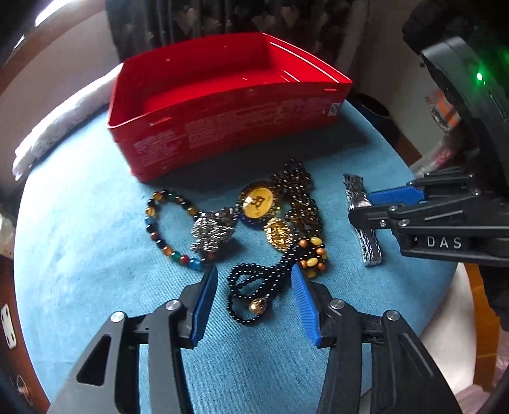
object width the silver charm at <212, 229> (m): 0.029
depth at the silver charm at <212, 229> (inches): 5.2
